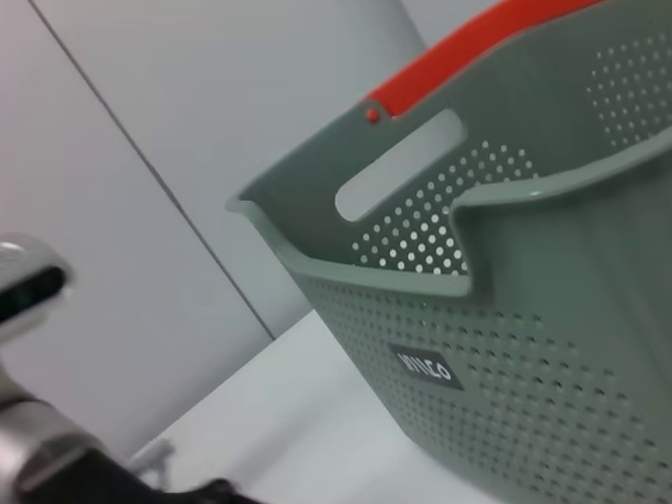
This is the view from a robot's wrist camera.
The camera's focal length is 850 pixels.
Camera distance of the surface at (80, 59)? In inches, please.
about 32.6 inches
Camera distance of the surface at (122, 178)? In inches, please.
about 33.5 inches
Camera distance of the surface at (584, 97)? In inches, please.
about 22.0 inches
